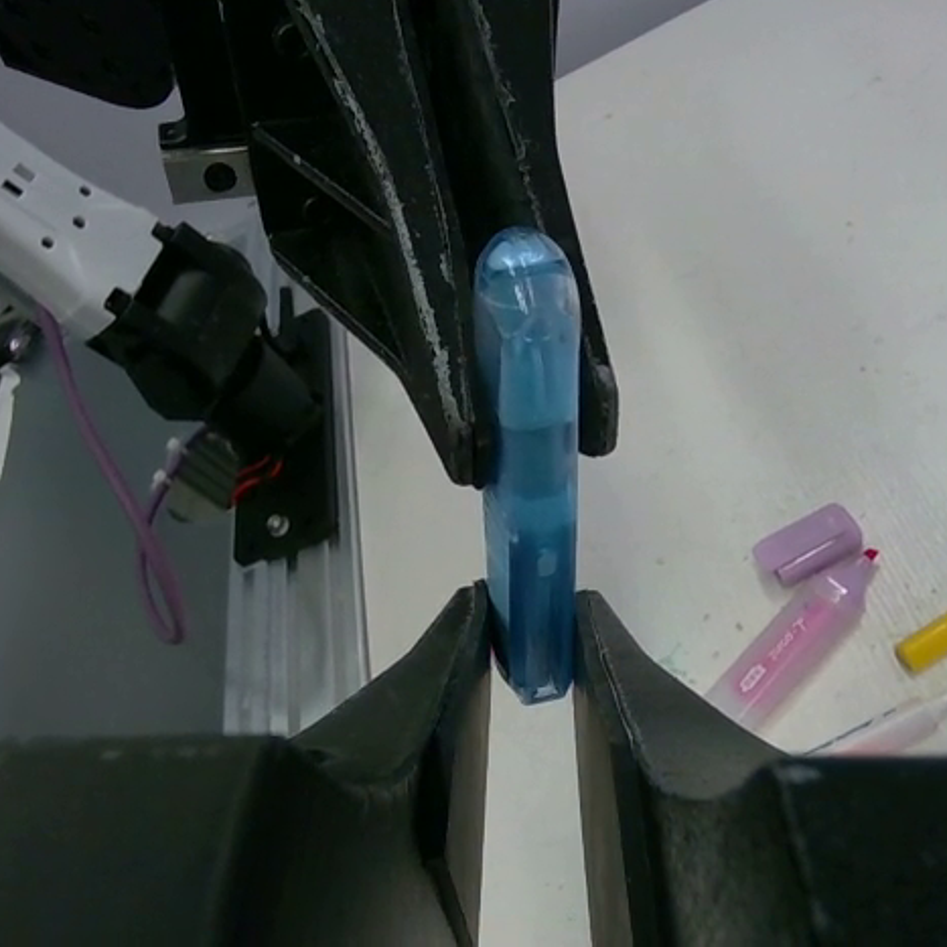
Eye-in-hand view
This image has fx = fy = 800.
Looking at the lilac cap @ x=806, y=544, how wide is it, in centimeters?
2.3 cm
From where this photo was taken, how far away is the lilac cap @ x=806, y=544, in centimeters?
34.1 cm
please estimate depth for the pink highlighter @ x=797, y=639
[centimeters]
32.5 cm
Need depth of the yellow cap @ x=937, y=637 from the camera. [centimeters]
30.9 cm
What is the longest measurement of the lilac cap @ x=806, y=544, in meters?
0.044 m
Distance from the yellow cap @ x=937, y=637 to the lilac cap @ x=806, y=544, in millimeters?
62 mm
